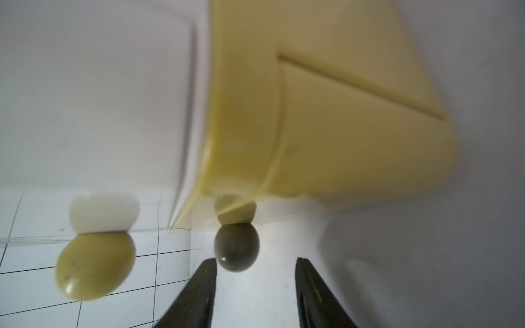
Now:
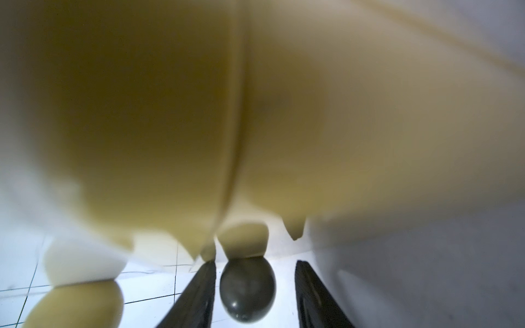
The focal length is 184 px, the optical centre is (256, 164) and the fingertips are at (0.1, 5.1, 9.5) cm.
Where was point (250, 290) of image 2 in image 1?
[238, 247]
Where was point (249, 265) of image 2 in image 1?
[238, 230]
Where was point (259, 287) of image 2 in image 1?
[245, 246]
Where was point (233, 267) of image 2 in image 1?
[225, 231]
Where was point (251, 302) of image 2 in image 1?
[239, 256]
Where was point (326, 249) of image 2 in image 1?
[310, 218]
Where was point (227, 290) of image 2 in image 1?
[219, 248]
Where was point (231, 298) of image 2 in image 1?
[222, 254]
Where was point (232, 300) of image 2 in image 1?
[223, 255]
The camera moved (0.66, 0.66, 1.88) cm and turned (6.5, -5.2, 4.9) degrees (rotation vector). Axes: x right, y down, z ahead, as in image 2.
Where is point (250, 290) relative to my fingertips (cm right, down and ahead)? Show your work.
Match in image 1: (238, 247)
Lens distortion: small, but non-square pixels can throw off triangulation
Estimated depth: about 8.2 cm
Right of the camera: about -0.2 cm
Down from the camera: about 5.3 cm
From the fingertips = (right, down, depth) - fingertips = (-0.2, 5.3, 8.2) - (0.1, 5.1, 9.5) = (-0.3, 0.2, -1.3) cm
If I closed now, would that point be between the fingertips? yes
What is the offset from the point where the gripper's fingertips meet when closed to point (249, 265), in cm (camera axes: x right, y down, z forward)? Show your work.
Match in image 1: (238, 230)
Lens distortion: small
With the camera's turn undone = (238, 230) rotated by (-6.5, 5.2, -4.9) degrees = (261, 255)
Parallax in x = 261 - 249 = 12 px
Pixels from centre = 261 - 256 = 5 px
Depth = (focal length * move right - pixels from centre * move ahead) / parallax = (184 * 0.66 - 5 * 1.88) / 12 = (121.44 - 9.4) / 12 = 112.04 / 12 = 9.3 cm
Right of the camera: about -0.3 cm
Down from the camera: about 4.8 cm
From the fingertips = (right, down, depth) - fingertips = (-0.3, 4.8, 9.3) - (0.1, 5.1, 9.5) = (-0.4, -0.3, -0.2) cm
If I closed now, would that point be between the fingertips? yes
